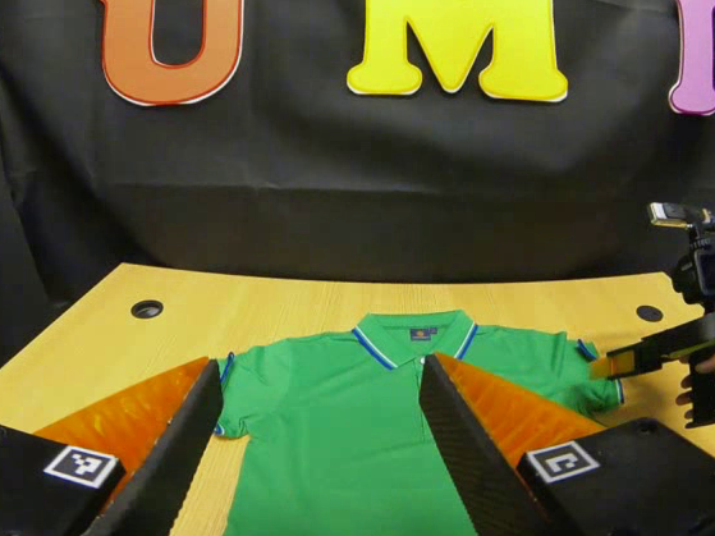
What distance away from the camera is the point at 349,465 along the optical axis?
0.357 m

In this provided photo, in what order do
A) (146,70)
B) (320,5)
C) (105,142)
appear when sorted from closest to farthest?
(320,5) → (146,70) → (105,142)

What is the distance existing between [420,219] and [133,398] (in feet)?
1.867

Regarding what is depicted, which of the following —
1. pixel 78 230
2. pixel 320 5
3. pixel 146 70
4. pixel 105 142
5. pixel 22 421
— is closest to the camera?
pixel 22 421

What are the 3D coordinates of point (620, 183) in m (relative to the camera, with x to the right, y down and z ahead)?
(0.448, -0.137, 0.574)

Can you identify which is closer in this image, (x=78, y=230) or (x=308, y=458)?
(x=308, y=458)

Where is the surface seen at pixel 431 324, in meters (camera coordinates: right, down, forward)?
(0.106, 0.094, 0.578)

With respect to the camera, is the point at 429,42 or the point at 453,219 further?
the point at 453,219

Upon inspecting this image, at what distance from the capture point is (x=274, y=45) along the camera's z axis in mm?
509

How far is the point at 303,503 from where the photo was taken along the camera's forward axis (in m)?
0.311

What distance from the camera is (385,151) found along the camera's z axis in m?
0.583

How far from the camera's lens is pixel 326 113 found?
1.833 ft

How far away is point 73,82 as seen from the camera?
514mm

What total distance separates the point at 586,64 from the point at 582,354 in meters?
0.480

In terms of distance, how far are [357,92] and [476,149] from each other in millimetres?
202

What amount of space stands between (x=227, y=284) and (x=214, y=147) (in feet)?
0.857

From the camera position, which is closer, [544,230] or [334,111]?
[334,111]

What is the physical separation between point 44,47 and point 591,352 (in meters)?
1.028

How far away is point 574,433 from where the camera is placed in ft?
0.311

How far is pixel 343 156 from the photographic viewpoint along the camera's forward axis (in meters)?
0.591

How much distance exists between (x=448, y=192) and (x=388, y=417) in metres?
0.384

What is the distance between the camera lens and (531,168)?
57.7 centimetres

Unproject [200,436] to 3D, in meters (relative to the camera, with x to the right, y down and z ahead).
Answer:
(-0.050, 0.066, 0.119)
